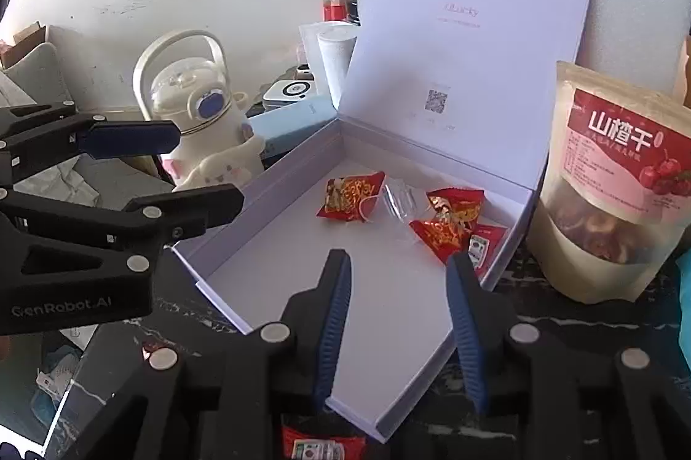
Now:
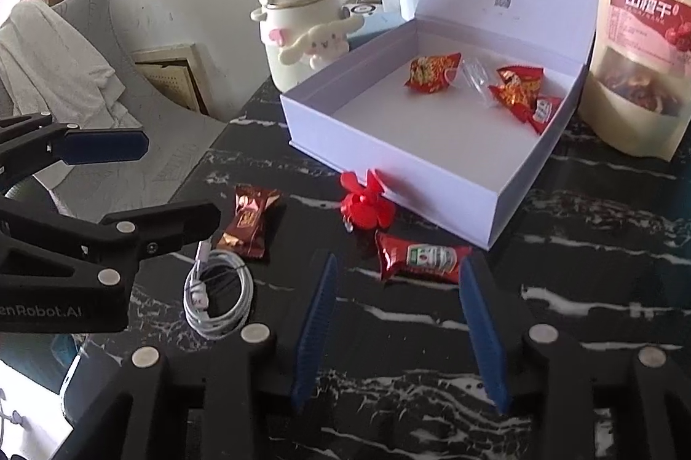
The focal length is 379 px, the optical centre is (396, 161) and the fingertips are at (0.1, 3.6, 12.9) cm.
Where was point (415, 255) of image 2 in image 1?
[301, 450]
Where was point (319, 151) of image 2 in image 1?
[219, 306]
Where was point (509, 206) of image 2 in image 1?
[417, 390]
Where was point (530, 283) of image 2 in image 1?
out of view
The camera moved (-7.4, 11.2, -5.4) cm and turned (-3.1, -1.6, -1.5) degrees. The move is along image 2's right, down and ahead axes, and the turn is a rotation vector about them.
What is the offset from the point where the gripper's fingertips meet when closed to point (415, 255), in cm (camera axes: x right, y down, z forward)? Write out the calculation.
Same point in image 1: (301, 450)
Lens distortion: too large to triangulate
Depth by eye ≈ 25.2 cm
Right of the camera ≈ 1.3 cm
Down from the camera ≈ 6.4 cm
Offset = (right, down, depth) - fingertips = (1.3, 6.4, 25.2) - (0.1, 3.6, 12.9) = (1.2, 2.8, 12.3) cm
Would the fingertips close on that exact spot? no
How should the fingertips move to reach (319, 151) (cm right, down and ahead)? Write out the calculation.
Same point in image 1: (219, 306)
Lens distortion: too large to triangulate
Depth by eye ≈ 34.3 cm
Right of the camera = (x - centre x) · depth / focal length = (319 - 396) · 34.3 / 379 = -7.0 cm
Down from the camera = (y - centre y) · depth / focal length = (151 - 161) · 34.3 / 379 = -0.9 cm
Offset = (right, down, depth) - fingertips = (-7.0, -0.9, 34.3) - (0.1, 3.6, 12.9) = (-7.1, -4.5, 21.4) cm
Would the fingertips close on that exact spot? no
